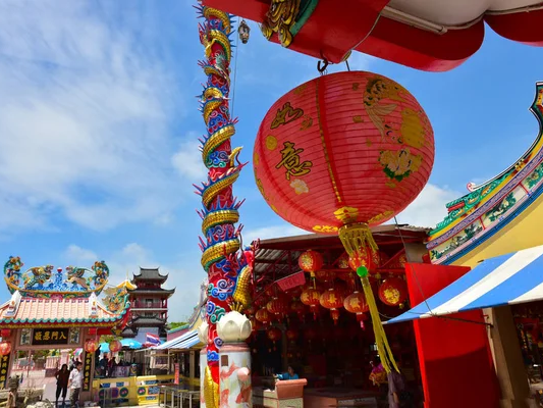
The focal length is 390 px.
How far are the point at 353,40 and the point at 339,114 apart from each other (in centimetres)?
50

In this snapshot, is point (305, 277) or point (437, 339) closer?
point (437, 339)

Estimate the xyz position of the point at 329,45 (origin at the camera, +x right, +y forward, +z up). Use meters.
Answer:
(0.33, 2.20, 0.90)

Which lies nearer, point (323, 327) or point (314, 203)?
point (314, 203)

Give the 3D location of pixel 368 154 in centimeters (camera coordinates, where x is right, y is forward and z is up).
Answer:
(61, 248, 31)

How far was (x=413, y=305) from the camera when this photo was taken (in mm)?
5590

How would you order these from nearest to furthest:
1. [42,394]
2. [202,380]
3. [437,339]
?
[437,339]
[202,380]
[42,394]

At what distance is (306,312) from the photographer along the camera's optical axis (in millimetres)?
10882

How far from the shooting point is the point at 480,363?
571 centimetres

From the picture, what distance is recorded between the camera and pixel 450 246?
21.9 feet

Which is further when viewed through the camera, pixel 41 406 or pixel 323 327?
pixel 323 327

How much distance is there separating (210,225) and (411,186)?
26.6 feet

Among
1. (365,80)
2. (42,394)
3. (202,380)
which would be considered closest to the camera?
(365,80)

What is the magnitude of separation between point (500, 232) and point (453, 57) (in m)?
4.13

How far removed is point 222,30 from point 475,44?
453 inches

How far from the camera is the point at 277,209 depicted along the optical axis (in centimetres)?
294

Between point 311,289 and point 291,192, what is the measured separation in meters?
5.85

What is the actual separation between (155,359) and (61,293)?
52.6 feet

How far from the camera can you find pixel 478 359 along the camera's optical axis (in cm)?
574

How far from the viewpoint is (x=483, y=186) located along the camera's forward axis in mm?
6328

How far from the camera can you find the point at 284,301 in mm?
9845

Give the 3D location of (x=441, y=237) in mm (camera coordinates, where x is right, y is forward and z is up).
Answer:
(2962, 6837, -577)

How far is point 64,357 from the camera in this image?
1289 inches
